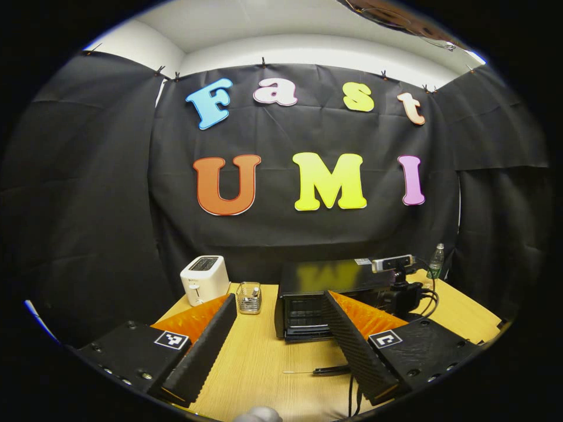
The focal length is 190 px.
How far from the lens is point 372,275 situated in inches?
15.64

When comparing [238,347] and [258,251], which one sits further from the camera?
[258,251]

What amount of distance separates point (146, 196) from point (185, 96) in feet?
2.025

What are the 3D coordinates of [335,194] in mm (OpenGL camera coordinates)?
(221, 76, -748)

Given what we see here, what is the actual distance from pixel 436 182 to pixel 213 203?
3.646ft

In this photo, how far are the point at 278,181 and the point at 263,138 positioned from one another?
23.3 centimetres

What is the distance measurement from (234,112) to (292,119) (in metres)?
0.272

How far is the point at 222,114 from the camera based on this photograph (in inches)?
28.88

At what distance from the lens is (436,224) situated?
0.738m

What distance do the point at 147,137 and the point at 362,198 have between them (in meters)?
1.013

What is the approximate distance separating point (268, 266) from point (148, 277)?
1.811ft

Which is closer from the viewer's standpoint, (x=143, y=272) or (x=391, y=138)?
(x=143, y=272)

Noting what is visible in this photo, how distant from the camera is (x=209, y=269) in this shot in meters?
0.512

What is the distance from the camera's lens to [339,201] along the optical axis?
0.752m

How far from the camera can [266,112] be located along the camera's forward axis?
73.5 cm

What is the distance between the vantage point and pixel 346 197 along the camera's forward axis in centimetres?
75.0

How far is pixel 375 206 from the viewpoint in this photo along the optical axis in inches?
29.37

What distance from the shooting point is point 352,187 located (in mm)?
750

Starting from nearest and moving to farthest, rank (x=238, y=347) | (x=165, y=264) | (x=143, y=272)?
(x=238, y=347), (x=143, y=272), (x=165, y=264)

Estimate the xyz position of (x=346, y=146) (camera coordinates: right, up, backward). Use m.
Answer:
(0.293, 0.332, -0.760)

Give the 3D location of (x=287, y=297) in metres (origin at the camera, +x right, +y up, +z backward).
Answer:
(0.012, -0.197, -0.340)

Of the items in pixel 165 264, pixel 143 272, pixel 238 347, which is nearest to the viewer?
pixel 238 347
